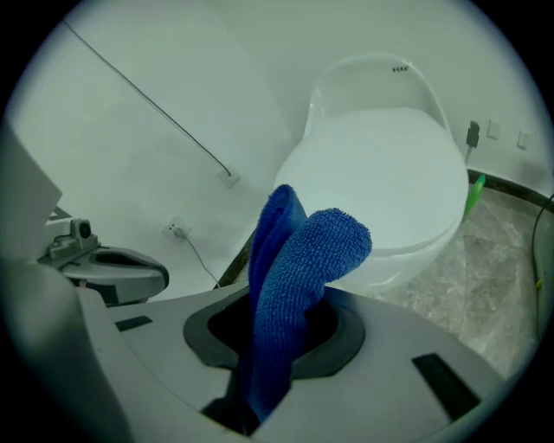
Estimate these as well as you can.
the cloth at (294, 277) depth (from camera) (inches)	2.4
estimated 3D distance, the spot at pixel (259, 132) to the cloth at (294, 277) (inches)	33.6
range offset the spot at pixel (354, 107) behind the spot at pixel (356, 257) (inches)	9.3
